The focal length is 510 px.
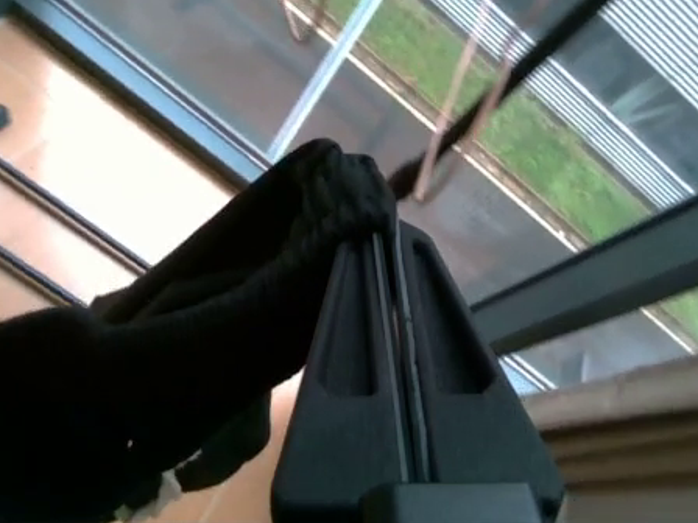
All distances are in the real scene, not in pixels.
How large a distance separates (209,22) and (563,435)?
130.4 centimetres

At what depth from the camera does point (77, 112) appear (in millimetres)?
1309

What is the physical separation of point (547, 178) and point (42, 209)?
115.6 centimetres

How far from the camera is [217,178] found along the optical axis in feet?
4.74

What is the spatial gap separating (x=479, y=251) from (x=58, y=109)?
1.16m

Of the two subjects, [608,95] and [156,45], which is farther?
[156,45]

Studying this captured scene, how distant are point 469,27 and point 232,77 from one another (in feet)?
2.09

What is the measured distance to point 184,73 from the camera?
4.475 feet

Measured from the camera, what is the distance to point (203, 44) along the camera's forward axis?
1262 mm

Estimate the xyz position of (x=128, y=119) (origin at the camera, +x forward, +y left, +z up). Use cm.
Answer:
(137.9, 61.1, 39.4)

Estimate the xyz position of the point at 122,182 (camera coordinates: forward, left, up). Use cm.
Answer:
(129.2, 58.8, 20.4)

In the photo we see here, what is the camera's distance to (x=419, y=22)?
982 mm

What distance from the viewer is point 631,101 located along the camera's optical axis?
90.8 centimetres

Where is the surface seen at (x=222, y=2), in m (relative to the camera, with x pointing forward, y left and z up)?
(1.150, 0.294, 0.600)

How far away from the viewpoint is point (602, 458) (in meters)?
1.15

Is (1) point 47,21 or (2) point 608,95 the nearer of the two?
(2) point 608,95

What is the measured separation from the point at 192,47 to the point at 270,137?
0.985 feet

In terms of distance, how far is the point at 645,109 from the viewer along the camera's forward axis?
90.8cm

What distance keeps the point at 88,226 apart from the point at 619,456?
1333mm

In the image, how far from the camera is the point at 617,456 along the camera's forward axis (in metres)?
1.12
